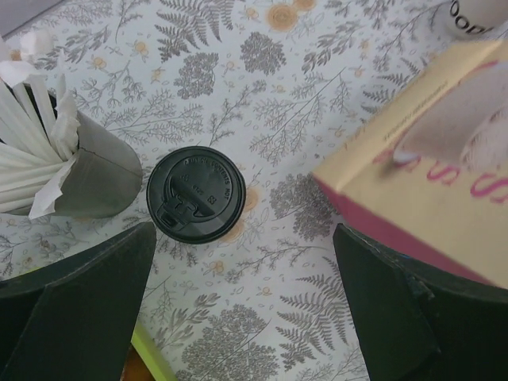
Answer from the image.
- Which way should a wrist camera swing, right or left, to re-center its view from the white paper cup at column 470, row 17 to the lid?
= left
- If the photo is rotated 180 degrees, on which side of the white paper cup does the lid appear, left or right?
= right
